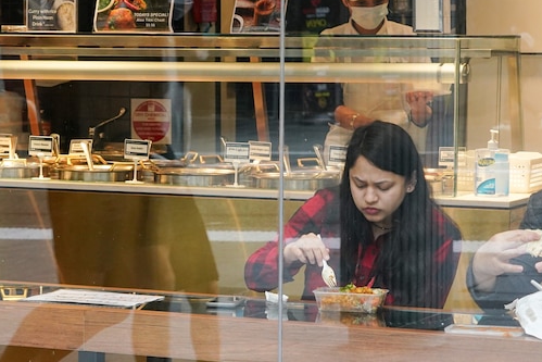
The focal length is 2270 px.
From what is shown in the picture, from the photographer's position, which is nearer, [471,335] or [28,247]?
[471,335]

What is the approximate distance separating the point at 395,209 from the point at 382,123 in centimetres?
42

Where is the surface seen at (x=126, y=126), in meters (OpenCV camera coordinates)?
(-0.55, -0.21, 8.65)

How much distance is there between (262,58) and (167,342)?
4.02ft

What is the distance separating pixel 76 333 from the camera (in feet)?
21.7

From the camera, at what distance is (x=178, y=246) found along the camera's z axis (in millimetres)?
8138

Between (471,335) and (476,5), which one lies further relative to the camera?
(476,5)

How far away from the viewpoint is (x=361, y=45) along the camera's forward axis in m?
7.50

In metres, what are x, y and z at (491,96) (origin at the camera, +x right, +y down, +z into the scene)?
(0.79, -0.30, 8.10)

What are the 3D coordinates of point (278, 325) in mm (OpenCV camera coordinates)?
(21, 402, 6300)

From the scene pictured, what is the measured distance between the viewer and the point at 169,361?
6.61 metres

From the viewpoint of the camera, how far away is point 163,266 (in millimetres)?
8108

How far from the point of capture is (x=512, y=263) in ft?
22.5

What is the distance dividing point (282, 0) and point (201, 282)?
1045mm

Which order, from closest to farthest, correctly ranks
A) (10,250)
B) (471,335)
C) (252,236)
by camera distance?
(471,335) < (252,236) < (10,250)

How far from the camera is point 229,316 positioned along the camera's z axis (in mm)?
6562

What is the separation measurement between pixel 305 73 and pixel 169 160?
165 centimetres

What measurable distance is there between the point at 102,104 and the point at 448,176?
1.77 meters

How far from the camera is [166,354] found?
6608 millimetres

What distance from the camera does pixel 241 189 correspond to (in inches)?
290

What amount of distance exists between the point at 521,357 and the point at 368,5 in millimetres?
2017

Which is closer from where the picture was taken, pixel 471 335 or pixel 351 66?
pixel 471 335

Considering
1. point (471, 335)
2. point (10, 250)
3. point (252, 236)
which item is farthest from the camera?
point (10, 250)
